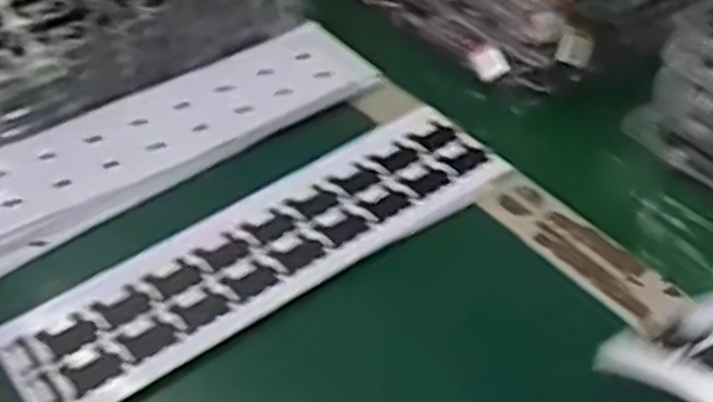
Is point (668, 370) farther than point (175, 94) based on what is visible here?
No

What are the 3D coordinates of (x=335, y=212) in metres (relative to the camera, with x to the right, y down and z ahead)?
(-0.013, 0.008, 0.557)

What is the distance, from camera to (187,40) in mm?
687

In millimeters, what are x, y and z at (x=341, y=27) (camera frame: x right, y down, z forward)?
(-13, -164, 855)

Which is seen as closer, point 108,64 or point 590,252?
point 590,252

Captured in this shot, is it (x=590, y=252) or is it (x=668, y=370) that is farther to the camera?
(x=590, y=252)

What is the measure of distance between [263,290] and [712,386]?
286 mm

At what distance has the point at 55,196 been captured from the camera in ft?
1.961

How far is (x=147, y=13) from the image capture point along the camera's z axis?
675mm

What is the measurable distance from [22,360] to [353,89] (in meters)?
0.299

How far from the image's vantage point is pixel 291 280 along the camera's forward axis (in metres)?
0.521

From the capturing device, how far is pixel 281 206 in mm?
568

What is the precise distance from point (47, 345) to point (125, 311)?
0.147 ft

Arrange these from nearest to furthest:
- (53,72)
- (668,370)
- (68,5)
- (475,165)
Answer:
1. (668,370)
2. (475,165)
3. (53,72)
4. (68,5)

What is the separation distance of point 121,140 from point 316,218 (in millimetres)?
171

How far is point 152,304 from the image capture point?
0.517 m

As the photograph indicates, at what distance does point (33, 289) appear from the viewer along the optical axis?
0.545 m

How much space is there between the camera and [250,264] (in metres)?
0.533

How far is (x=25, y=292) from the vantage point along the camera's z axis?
54.1 cm

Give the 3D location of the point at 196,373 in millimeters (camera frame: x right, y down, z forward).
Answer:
(-87, 93, 486)

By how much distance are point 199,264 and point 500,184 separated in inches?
7.69

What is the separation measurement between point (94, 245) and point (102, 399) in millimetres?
136

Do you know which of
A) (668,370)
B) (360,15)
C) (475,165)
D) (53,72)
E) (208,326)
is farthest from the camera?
(360,15)
